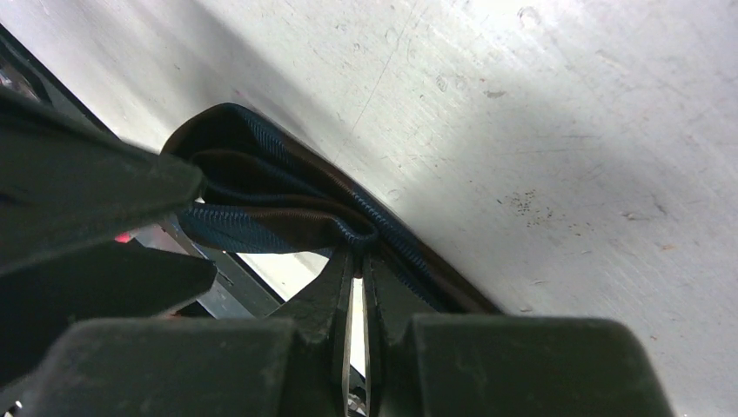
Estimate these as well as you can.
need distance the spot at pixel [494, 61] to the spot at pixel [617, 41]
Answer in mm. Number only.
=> 20
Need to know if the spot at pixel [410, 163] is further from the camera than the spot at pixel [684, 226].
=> Yes
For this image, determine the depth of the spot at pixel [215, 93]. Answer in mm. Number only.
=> 151
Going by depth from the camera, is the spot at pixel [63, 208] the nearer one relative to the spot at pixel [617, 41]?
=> No
